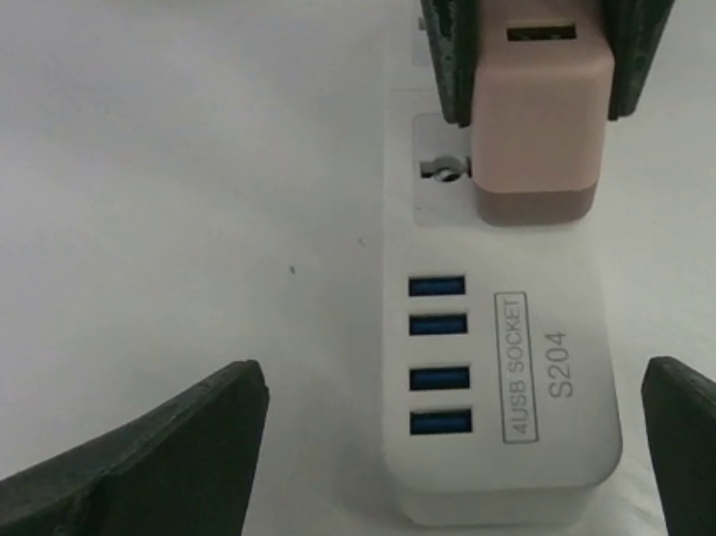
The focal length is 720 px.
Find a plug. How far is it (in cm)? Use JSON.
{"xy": [545, 84], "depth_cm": 12.8}
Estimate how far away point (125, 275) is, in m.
0.202
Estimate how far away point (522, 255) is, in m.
0.162
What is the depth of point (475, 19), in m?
0.122
